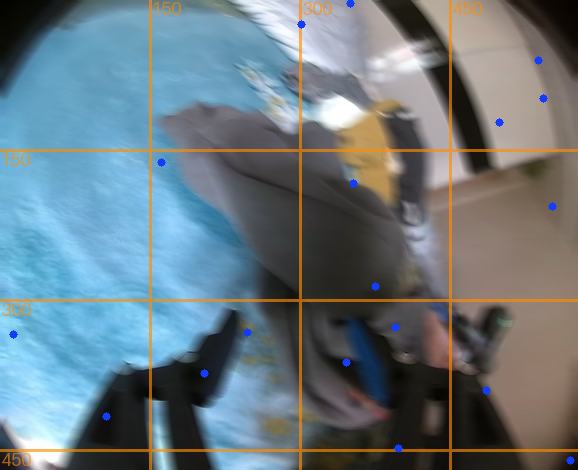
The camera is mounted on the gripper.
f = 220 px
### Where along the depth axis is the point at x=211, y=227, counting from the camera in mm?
172 millimetres

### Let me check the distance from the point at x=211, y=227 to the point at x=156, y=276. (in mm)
62 millimetres

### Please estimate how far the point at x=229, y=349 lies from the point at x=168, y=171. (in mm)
142 millimetres

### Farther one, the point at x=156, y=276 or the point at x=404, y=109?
the point at x=404, y=109

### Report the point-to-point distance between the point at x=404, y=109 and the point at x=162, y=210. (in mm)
660 millimetres

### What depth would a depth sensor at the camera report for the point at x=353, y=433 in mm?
249 millimetres

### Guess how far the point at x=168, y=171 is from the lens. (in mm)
149 millimetres

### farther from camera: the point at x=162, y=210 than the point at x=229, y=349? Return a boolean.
true

